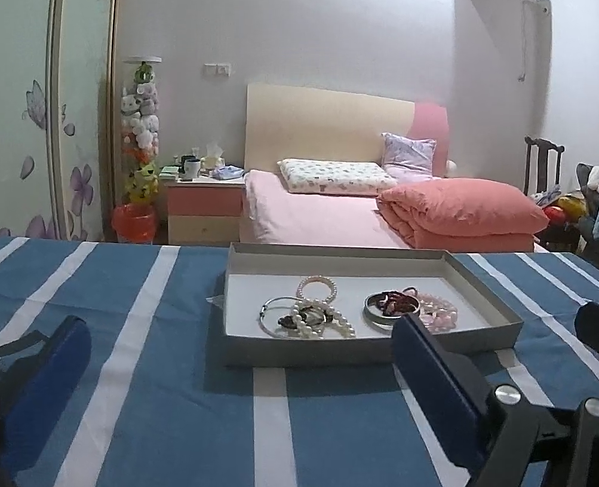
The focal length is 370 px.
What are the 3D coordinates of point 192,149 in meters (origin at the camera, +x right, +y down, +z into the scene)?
(-0.686, -0.605, 2.243)

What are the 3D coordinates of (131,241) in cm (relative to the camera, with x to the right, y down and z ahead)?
(-93.9, -0.2, 190.6)

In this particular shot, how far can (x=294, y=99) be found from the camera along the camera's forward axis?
2.215 metres

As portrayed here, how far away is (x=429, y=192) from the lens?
4.847 ft

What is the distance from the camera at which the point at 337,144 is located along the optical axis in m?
2.362

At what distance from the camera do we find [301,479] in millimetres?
211

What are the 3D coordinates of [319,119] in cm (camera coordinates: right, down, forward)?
(14.6, -79.4, 228.6)

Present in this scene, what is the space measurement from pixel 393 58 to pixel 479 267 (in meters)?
2.208

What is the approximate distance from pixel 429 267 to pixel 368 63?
2.168m

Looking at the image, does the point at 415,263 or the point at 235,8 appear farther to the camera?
the point at 235,8

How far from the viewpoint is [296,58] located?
2.170 metres

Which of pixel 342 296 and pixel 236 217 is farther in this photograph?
pixel 236 217

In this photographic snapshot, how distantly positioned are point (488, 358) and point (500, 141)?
297.6 cm

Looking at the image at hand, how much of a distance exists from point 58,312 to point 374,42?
2.520m

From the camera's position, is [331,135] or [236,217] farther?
[331,135]

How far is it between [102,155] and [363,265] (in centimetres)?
200.3

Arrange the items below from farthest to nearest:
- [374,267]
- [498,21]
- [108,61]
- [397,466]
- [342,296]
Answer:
[498,21], [108,61], [374,267], [342,296], [397,466]

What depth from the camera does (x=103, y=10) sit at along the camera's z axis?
1599 millimetres

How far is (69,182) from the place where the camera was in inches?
57.91

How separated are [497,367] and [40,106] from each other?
162.8cm

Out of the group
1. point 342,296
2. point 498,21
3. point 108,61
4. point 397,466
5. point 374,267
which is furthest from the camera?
point 498,21

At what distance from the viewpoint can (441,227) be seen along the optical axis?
135.7cm

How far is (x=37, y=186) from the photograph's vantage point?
3.903ft
